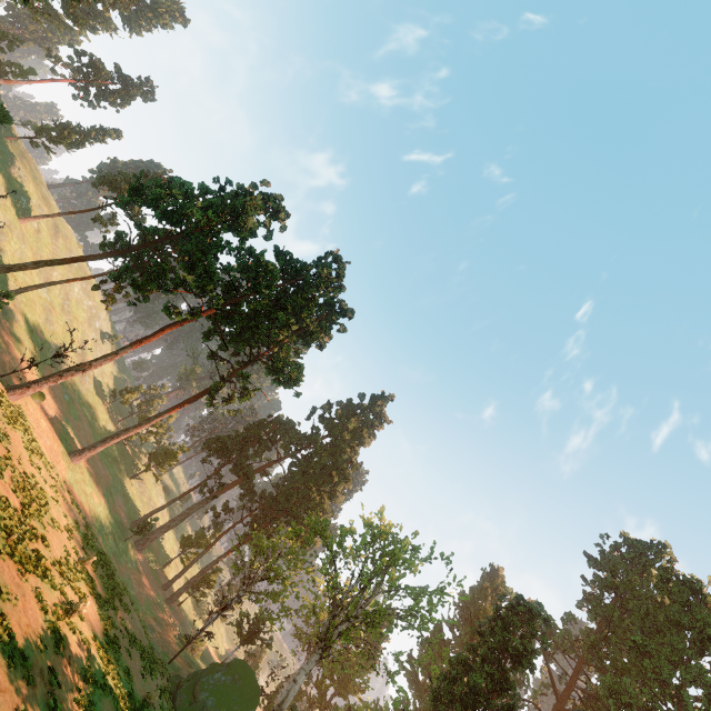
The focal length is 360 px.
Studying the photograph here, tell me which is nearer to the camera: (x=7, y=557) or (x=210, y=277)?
(x=7, y=557)

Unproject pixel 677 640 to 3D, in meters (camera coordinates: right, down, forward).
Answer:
(34.49, 30.56, 38.12)

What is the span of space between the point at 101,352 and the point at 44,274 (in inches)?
694

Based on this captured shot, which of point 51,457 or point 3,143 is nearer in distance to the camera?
point 51,457

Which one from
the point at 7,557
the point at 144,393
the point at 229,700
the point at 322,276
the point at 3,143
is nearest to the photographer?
the point at 7,557

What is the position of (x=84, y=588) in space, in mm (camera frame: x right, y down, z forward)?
(-14791, 12725, 19438)

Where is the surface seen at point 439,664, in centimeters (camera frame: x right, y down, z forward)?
(1271, 4689, 5388)

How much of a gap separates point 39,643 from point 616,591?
64.8m

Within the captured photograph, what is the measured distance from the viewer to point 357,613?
3456cm

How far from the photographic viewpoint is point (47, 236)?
6031 centimetres

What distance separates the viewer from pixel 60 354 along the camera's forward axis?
81.4ft

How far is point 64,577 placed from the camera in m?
17.5

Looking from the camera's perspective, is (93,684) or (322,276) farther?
(322,276)

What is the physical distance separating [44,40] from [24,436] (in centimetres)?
10103

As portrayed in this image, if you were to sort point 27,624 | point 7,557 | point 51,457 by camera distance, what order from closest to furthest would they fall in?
point 27,624, point 7,557, point 51,457

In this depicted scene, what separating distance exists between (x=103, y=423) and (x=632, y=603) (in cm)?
7924

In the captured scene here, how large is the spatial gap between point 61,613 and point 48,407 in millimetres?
29095

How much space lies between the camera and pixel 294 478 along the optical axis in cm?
5009

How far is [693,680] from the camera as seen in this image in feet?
124

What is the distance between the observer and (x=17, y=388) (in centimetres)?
2770

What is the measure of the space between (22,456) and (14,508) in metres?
7.43

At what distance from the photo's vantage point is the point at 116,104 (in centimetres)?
6228

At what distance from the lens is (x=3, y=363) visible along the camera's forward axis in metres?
30.7
